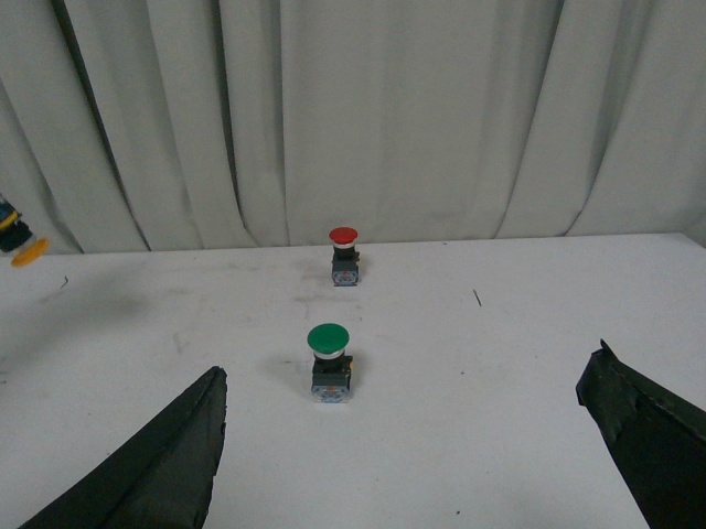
the green button at (329, 357) sideways correction (metres; positive means left): 0.031
distance from fingertips to the yellow button at (24, 256) (metres): 0.448
forward gap from the fingertips along the approach axis to the green button at (329, 357) (metres): 0.225
